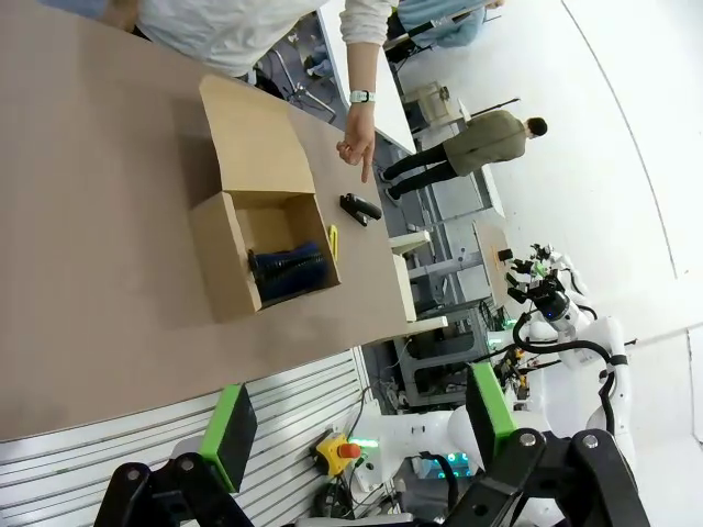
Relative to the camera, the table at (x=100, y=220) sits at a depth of 44.4 centimetres.
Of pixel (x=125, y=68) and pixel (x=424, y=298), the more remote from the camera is pixel (x=424, y=298).
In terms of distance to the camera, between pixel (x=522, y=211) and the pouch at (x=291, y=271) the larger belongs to pixel (x=522, y=211).
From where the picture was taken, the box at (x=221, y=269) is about 56.8 centimetres away.
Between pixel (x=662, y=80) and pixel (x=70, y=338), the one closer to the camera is pixel (x=70, y=338).
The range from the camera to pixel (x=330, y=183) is 96.6 centimetres.
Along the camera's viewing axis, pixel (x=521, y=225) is 400.2 centimetres out.
